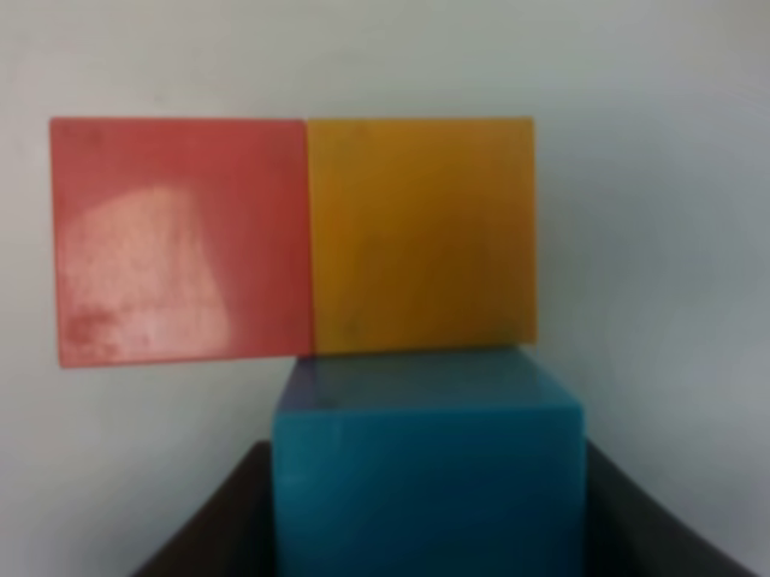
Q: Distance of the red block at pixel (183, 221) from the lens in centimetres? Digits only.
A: 12.1
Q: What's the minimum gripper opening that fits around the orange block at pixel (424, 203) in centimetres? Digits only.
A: 3.9
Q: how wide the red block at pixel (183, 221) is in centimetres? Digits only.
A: 4.1
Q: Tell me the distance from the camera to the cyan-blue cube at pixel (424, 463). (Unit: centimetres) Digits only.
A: 10.2
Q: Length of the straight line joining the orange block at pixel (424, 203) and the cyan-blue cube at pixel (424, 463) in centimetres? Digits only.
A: 4.6
